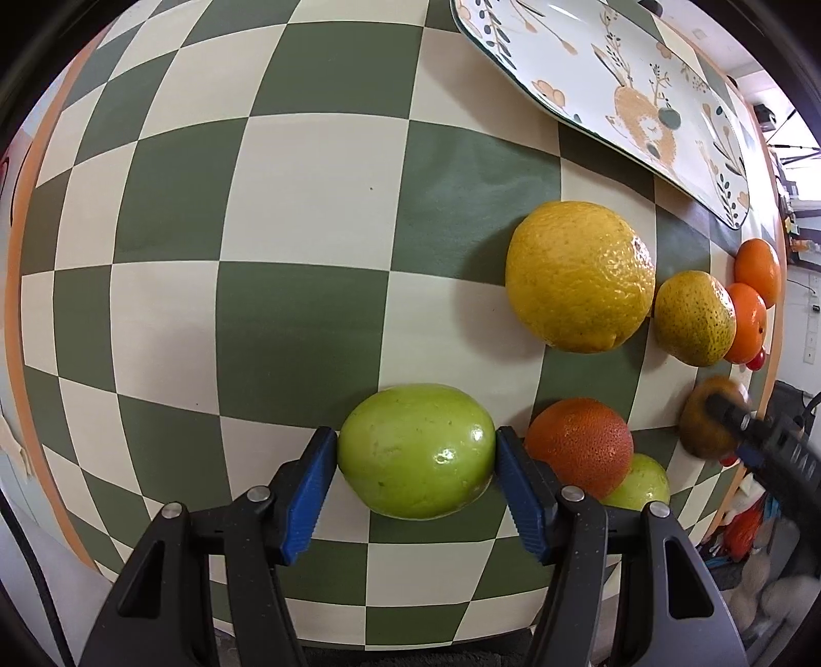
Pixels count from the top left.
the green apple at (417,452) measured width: 5.8 cm
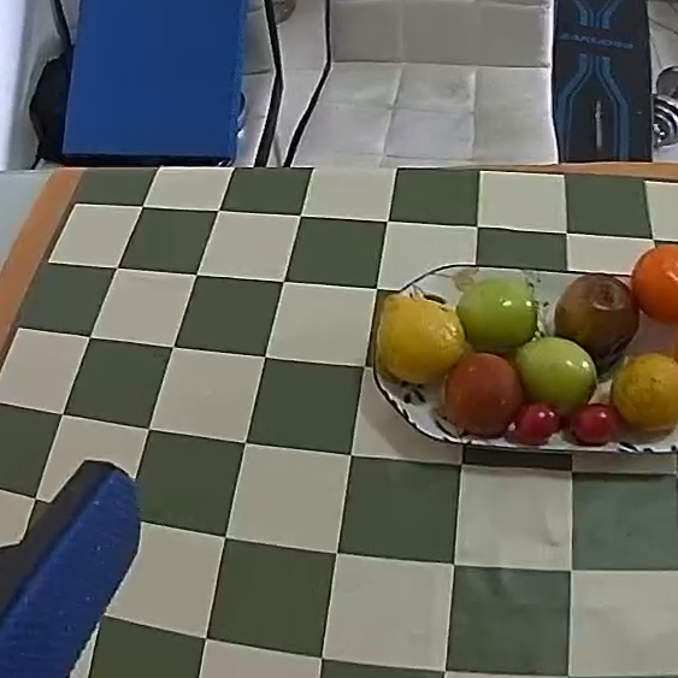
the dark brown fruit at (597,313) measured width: 6.3 cm
